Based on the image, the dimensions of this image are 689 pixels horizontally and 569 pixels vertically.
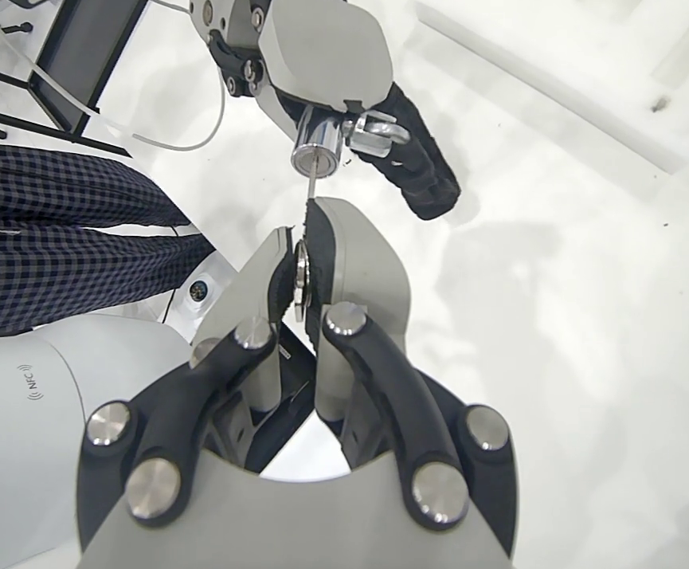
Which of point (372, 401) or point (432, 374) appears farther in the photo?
point (432, 374)

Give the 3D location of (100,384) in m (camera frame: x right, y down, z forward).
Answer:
(-0.237, 0.097, 0.361)

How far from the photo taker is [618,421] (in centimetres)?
38.2

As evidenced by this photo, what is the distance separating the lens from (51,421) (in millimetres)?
306

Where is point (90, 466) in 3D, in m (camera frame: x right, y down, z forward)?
(-0.045, 0.032, 0.067)

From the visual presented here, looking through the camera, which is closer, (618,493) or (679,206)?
(679,206)

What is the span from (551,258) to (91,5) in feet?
3.994

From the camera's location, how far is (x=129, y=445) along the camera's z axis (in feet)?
0.226

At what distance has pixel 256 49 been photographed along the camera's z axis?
0.167 m

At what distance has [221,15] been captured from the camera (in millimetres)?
158

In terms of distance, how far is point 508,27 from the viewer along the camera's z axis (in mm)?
349

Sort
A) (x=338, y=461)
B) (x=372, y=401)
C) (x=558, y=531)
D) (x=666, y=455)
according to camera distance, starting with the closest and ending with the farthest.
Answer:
(x=372, y=401) < (x=666, y=455) < (x=558, y=531) < (x=338, y=461)

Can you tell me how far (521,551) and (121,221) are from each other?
911 mm

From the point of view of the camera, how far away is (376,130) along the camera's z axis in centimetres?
15.0

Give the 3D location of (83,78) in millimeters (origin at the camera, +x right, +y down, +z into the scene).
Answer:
(-684, -530, 852)

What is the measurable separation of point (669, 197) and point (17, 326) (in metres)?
0.911

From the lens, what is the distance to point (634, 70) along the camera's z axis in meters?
0.319

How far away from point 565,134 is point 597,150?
0.034 m

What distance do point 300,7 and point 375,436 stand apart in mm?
141

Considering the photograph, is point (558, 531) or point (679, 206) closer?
point (679, 206)

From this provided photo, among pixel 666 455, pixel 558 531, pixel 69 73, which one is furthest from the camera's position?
pixel 69 73

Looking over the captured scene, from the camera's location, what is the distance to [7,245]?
56.8cm

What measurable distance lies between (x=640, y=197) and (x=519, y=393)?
222mm
